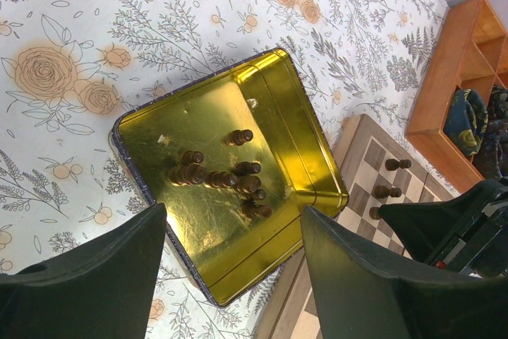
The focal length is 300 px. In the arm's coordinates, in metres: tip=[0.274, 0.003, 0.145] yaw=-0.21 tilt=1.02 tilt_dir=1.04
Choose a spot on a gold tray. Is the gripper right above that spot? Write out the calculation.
Gold tray: pixel (232, 247)
Spot straight below the gripper: (165, 202)
Error right in the image: about 0.066 m
Error up in the image: about -0.044 m
Image right, in the arm's axes = (cos(yaw), sin(yaw)) = (cos(-0.21), sin(-0.21)) = (0.978, -0.208)
Image up, in the arm's axes = (-sin(yaw), cos(yaw)) = (0.208, 0.978)
Move = error right * image right + error up * image up = 0.066 * (0.978, -0.208) + (-0.044) * (0.208, 0.978) = (0.055, -0.057) m
Goal = tip + move = (0.274, 0.003) + (0.055, -0.057) = (0.329, -0.054) m
Length of the move = sqrt(0.055^2 + (-0.057)^2) = 0.079 m
Lined up (within 0.02 m)? 0.079 >= 0.02, so no
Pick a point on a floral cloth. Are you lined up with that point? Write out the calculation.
Floral cloth: pixel (51, 63)
Spot straight below the gripper: (165, 202)
Error right in the image: about -0.093 m
Error up in the image: about 0.108 m
Image right, in the arm's axes = (cos(yaw), sin(yaw)) = (cos(-0.21), sin(-0.21)) = (0.978, -0.208)
Image up, in the arm's axes = (-sin(yaw), cos(yaw)) = (0.208, 0.978)
Move = error right * image right + error up * image up = -0.093 * (0.978, -0.208) + 0.108 * (0.208, 0.978) = (-0.068, 0.125) m
Goal = tip + move = (0.274, 0.003) + (-0.068, 0.125) = (0.206, 0.128) m
Length of the move = sqrt((-0.068)^2 + 0.125^2) = 0.142 m
Lined up (within 0.02 m)? 0.142 >= 0.02, so no
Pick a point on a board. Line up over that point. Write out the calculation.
Board: pixel (365, 147)
Spot straight below the gripper: (165, 202)
Error right in the image: about 0.232 m
Error up in the image: about 0.064 m
Image right, in the arm's axes = (cos(yaw), sin(yaw)) = (cos(-0.21), sin(-0.21)) = (0.978, -0.208)
Image up, in the arm's axes = (-sin(yaw), cos(yaw)) = (0.208, 0.978)
Move = error right * image right + error up * image up = 0.232 * (0.978, -0.208) + 0.064 * (0.208, 0.978) = (0.240, 0.014) m
Goal = tip + move = (0.274, 0.003) + (0.240, 0.014) = (0.514, 0.017) m
Length of the move = sqrt(0.240^2 + 0.014^2) = 0.240 m
Lined up before moving (within 0.02 m)? 0.240 >= 0.02, so no
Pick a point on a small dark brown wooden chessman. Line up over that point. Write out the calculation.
Small dark brown wooden chessman: pixel (394, 164)
Spot straight below the gripper: (165, 202)
Error right in the image: about 0.272 m
Error up in the image: about 0.046 m
Image right, in the arm's axes = (cos(yaw), sin(yaw)) = (cos(-0.21), sin(-0.21)) = (0.978, -0.208)
Image up, in the arm's axes = (-sin(yaw), cos(yaw)) = (0.208, 0.978)
Move = error right * image right + error up * image up = 0.272 * (0.978, -0.208) + 0.046 * (0.208, 0.978) = (0.276, -0.012) m
Goal = tip + move = (0.274, 0.003) + (0.276, -0.012) = (0.550, -0.009) m
Length of the move = sqrt(0.276^2 + (-0.012)^2) = 0.276 m
Lined up before moving (within 0.02 m)? 0.276 >= 0.02, so no
